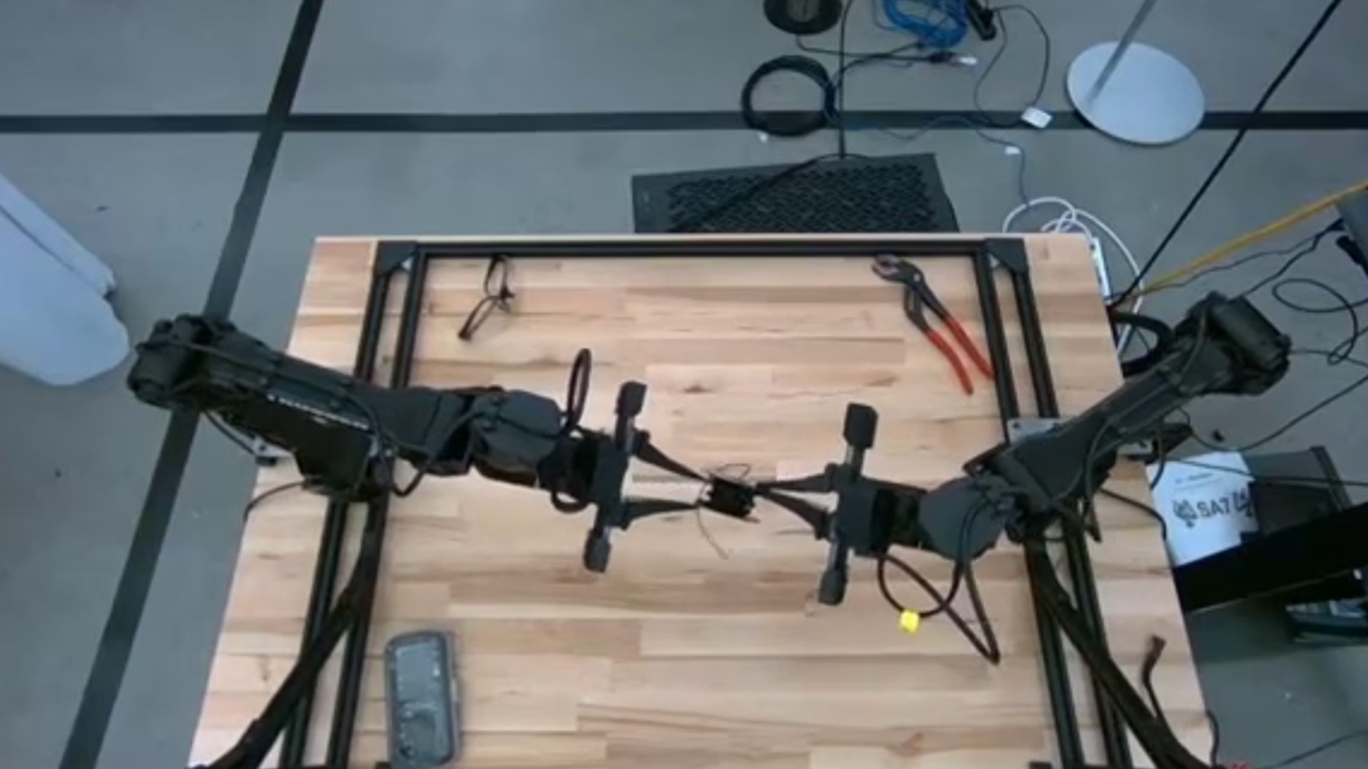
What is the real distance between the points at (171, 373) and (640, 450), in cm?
42.4
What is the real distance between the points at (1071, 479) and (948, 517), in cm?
14.0
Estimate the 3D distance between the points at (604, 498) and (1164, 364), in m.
0.497
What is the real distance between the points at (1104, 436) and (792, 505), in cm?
27.8
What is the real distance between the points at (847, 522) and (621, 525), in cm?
21.5
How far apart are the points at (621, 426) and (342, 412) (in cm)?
25.1
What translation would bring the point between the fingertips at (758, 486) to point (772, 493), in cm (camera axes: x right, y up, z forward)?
1.3, -0.5, -1.3
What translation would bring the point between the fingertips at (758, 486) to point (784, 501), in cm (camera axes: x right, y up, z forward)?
2.3, -1.1, -1.9
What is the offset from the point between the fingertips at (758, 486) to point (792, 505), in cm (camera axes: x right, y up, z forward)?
3.0, -1.4, -2.3
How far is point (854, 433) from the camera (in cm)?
69.7
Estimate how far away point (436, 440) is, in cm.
69.0
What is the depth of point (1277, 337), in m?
0.681
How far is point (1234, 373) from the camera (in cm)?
64.3
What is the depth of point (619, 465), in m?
0.671
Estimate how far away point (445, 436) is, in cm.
69.4
